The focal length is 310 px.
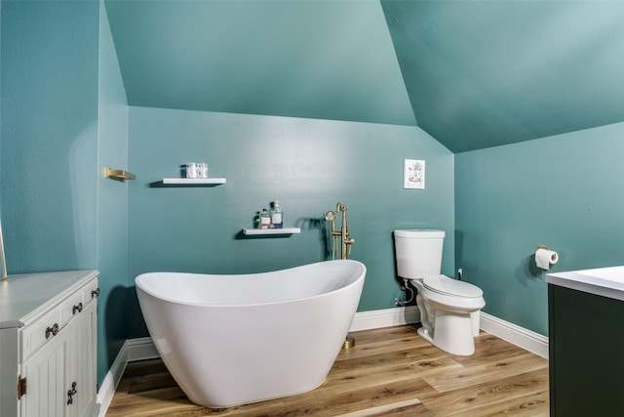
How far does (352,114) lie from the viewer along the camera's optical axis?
2592mm

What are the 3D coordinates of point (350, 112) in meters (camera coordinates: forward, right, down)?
(2.57, 0.32, -0.79)

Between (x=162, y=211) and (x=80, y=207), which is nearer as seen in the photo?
(x=80, y=207)

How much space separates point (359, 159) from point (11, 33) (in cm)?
222

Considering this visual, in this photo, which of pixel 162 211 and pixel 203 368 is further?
pixel 162 211

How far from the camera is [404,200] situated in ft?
9.24

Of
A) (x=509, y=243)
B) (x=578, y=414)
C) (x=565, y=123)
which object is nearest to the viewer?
(x=578, y=414)

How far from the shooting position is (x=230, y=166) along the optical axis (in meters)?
2.36

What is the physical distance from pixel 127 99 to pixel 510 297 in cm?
317

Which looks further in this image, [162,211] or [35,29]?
[162,211]

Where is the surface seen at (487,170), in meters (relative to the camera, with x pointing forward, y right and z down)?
(2.62, 1.49, -0.32)

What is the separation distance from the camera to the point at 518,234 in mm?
2375

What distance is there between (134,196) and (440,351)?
2.47 m

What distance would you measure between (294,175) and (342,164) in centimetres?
43

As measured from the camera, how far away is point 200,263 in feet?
7.55

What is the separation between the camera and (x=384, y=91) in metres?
2.45

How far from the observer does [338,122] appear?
2.63 metres

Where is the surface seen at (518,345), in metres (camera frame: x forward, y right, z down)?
(2.36, 1.57, 1.04)

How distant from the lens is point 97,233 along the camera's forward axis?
4.98 feet

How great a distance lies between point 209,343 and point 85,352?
1.70ft

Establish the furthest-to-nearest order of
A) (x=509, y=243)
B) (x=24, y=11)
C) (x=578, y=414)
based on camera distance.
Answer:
(x=509, y=243) > (x=24, y=11) > (x=578, y=414)

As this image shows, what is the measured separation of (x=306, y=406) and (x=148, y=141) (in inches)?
77.7

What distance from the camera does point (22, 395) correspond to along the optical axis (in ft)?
2.98
